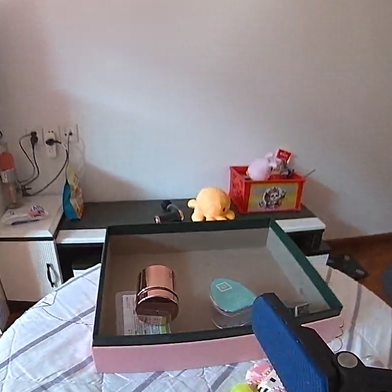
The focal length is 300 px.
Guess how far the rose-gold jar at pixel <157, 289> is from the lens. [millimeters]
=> 298 mm
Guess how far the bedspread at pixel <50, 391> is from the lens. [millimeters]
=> 230 mm
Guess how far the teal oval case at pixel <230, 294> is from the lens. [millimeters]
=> 351 mm
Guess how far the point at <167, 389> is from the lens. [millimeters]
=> 259 mm
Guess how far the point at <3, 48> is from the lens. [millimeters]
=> 1059 mm
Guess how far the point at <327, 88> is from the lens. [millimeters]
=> 1479 mm
